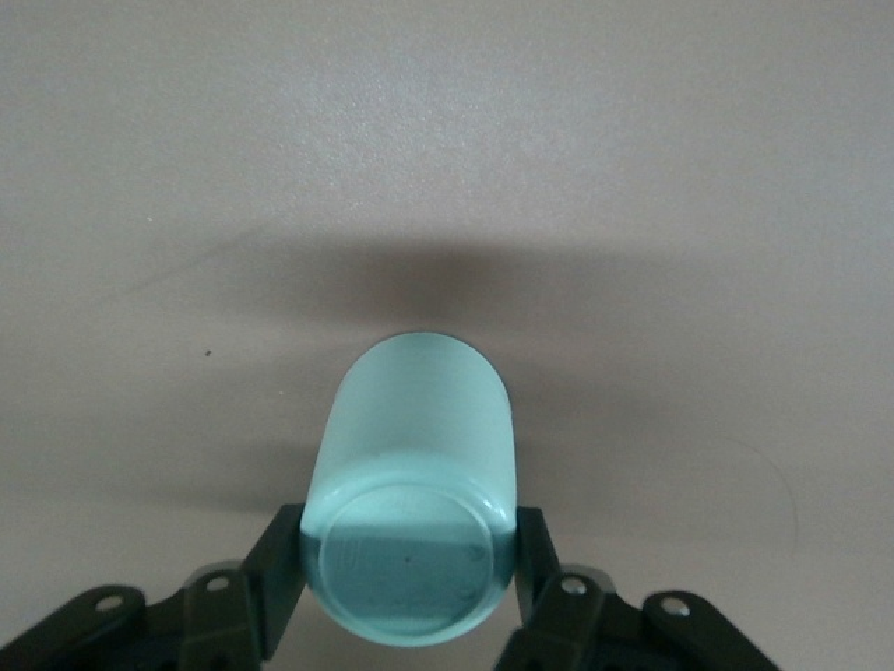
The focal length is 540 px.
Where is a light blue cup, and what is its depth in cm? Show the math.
Position in the image: (408, 523)
Edges: (311, 485), (516, 494)
Size in the image = √((516 - 311)² + (494 - 485)²) = 205 px
Physical size ≈ 5.4 cm
Distance from the camera = focal length · physical size / size in the image = 540 · 5.4 / 205 = 14.2 cm
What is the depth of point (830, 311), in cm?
20.4
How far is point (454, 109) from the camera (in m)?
0.18
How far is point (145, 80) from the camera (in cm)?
18.1
